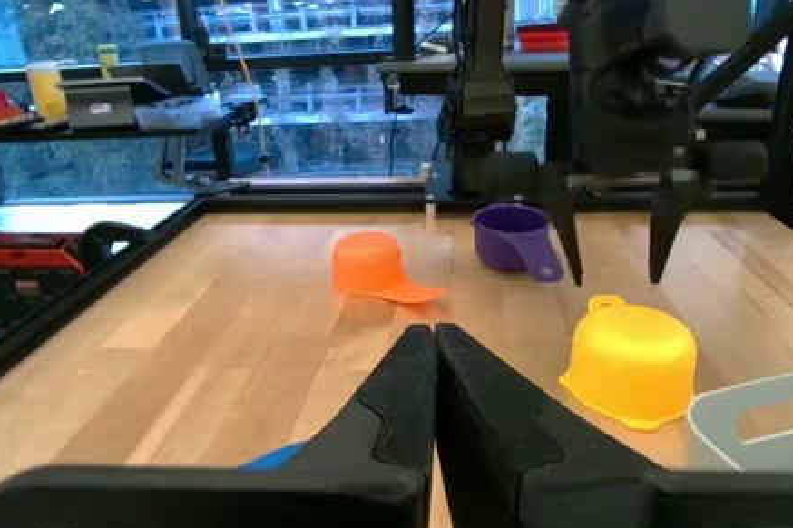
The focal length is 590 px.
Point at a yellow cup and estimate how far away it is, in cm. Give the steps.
Pixel: (628, 376)
Edges: (616, 417), (652, 309)
Size in the image = sqrt((652 - 616)**2 + (417 - 309)**2) = 114 px
Real size ~ 7.5 cm
Depth = focal length * real size / size in the image = 590 * 7.5 / 114 = 38.8 cm
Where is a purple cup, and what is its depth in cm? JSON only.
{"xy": [510, 249], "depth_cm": 55.9}
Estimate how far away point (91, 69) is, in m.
2.429
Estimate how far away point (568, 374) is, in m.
0.404
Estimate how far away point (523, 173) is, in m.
0.434
